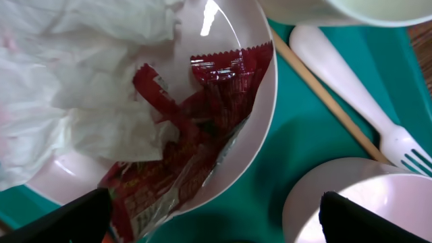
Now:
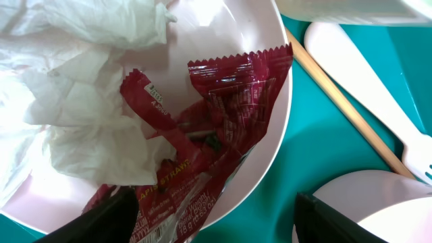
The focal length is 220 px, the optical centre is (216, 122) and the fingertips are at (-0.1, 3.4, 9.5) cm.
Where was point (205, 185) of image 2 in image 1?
[203, 159]
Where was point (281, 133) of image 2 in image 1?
[269, 120]
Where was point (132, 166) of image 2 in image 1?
[142, 144]
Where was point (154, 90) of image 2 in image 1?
[162, 81]
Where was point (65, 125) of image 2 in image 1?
[86, 108]
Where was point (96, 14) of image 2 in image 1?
[120, 16]
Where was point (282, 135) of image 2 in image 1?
[270, 122]
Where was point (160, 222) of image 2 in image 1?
[165, 192]
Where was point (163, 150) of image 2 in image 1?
[169, 132]
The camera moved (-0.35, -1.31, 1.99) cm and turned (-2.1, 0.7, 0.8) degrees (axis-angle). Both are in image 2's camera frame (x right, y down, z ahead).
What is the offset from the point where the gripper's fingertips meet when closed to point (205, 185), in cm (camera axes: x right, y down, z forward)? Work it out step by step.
In image 1: (203, 159)
Lens distortion: small
Without the rotation = (203, 159) rotated by (2.1, -0.7, -0.8) degrees = (201, 151)
Disparity in y = 151 − 185 = -34 px
Pixels from centre = 151 − 122 = 29 px
Depth = (focal length × move down − pixels from centre × move ahead) ÷ disparity = (220 × (-1.31) − 29 × 1.99) ÷ (-34) = (-288.2 − 57.71) ÷ (-34) = -345.91 ÷ (-34) = 10.2 cm
Right of the camera = (x − centre x) × depth ÷ focal length = (205 − 216) × 10.2 ÷ 220 = -0.5 cm
Down from the camera = (y − centre y) × depth ÷ focal length = (185 − 122) × 10.2 ÷ 220 = 2.9 cm
From the fingertips = (right, down, depth) − fingertips = (-0.5, 2.9, 10.2) − (-0.1, 3.4, 9.5) = (-0.4, -0.5, 0.7) cm
Between the fingers? maybe
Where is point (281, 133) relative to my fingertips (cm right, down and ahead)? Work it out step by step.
In image 1: (269, 120)
Lens distortion: small
Without the rotation = (269, 120) rotated by (2.1, -0.7, -0.8) degrees = (266, 111)
Disparity in y = 111 − 133 = -22 px
Pixels from centre = 111 − 122 = -11 px
Depth = (focal length × move down − pixels from centre × move ahead) ÷ disparity = (220 × (-1.31) − (-11) × 1.99) ÷ (-22) = (-288.2 − (-21.89)) ÷ (-22) = -266.31 ÷ (-22) = 12.1 cm
Right of the camera = (x − centre x) × depth ÷ focal length = (281 − 216) × 12.1 ÷ 220 = 3.6 cm
Down from the camera = (y − centre y) × depth ÷ focal length = (133 − 122) × 12.1 ÷ 220 = 0.6 cm
From the fingertips = (right, down, depth) − fingertips = (3.6, 0.6, 12.1) − (-0.1, 3.4, 9.5) = (3.7, -2.8, 2.6) cm
Between the fingers? no
